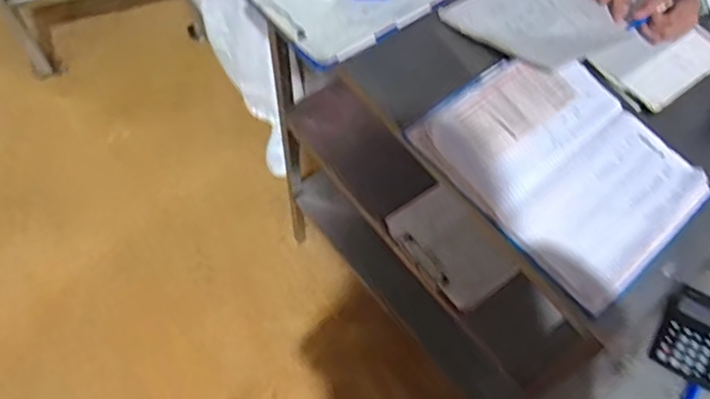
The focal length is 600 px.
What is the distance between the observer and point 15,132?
2171 millimetres

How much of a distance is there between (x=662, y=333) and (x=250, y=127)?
5.039 feet

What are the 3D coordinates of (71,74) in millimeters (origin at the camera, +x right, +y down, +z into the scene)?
(-993, -445, 2249)

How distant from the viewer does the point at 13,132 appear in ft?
7.118

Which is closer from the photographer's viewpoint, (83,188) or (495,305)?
(495,305)

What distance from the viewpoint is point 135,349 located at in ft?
5.491

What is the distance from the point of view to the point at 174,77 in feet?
7.410

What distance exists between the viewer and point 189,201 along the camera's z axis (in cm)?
196.7

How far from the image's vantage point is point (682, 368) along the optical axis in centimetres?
88.0

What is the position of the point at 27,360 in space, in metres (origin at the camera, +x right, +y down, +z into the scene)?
(-0.853, 0.425, 1.704)

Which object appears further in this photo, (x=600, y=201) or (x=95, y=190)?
(x=95, y=190)

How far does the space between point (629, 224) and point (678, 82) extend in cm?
42.1

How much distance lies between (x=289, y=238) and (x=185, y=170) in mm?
454

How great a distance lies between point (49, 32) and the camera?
2.291 m

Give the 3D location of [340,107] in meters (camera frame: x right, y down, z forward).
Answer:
(-0.027, -0.190, 1.246)

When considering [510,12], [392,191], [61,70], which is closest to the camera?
[510,12]

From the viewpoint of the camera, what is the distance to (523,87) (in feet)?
2.756

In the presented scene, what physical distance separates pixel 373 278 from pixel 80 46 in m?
1.517

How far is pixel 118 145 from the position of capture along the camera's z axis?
2.114m

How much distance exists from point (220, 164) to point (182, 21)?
0.632 meters

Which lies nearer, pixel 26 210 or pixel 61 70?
pixel 26 210

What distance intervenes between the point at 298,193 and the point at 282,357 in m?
0.460

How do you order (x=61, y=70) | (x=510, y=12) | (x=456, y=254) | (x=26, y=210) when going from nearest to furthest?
(x=510, y=12) < (x=456, y=254) < (x=26, y=210) < (x=61, y=70)
